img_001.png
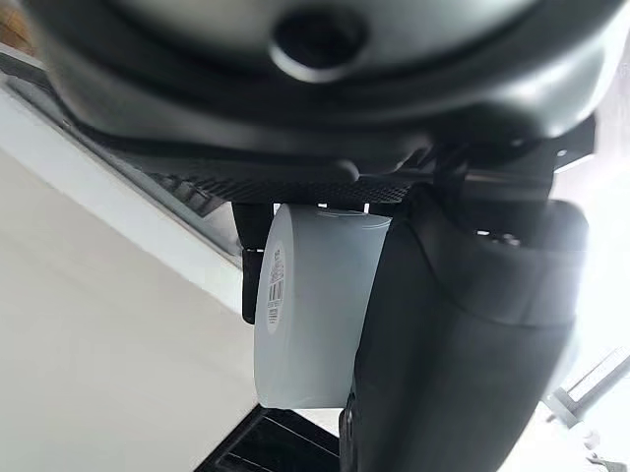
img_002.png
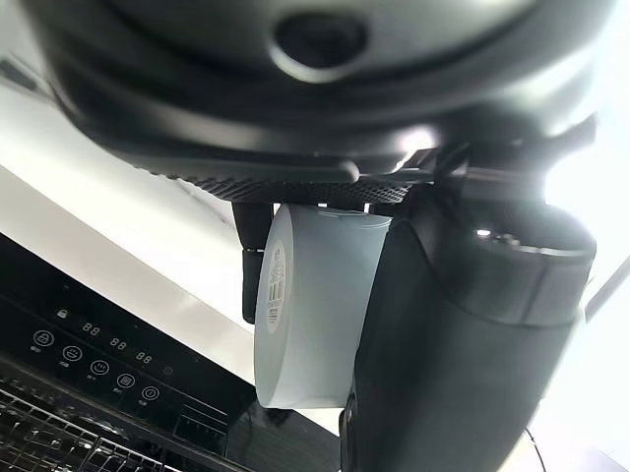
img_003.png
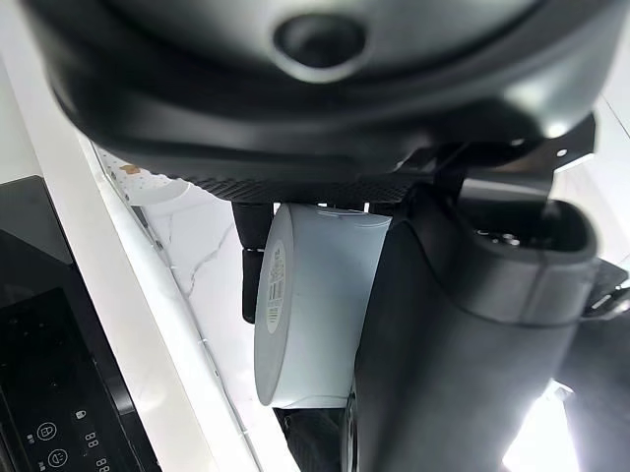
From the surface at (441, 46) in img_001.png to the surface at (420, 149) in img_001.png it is two centimetres.
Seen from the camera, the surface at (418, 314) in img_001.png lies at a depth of six centimetres.
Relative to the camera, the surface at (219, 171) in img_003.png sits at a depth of seven centimetres.
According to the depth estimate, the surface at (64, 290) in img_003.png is twenty-seven centimetres from the camera.
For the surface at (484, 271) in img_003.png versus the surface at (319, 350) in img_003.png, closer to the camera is the surface at (484, 271) in img_003.png.
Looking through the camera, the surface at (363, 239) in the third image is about ten centimetres away.
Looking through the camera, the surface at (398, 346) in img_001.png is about seven centimetres away.
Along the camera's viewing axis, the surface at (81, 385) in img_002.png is twenty-eight centimetres out.
